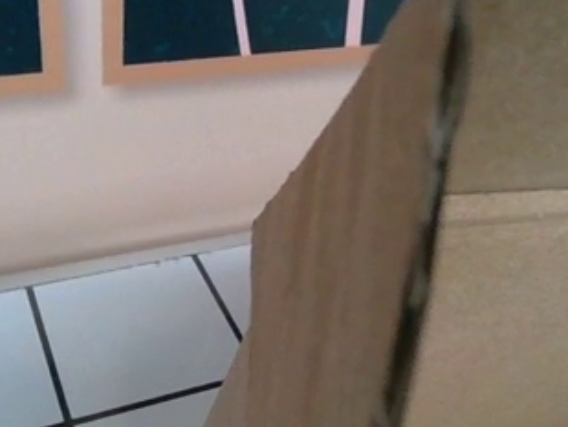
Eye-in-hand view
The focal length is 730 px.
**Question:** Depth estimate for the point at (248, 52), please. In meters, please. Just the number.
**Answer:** 0.42

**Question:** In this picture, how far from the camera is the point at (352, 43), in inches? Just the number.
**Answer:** 18

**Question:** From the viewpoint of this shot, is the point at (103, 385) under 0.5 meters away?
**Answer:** Yes

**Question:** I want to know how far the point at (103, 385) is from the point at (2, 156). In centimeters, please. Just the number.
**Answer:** 14

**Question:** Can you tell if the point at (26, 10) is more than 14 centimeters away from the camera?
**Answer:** Yes

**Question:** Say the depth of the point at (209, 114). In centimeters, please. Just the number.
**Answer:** 43

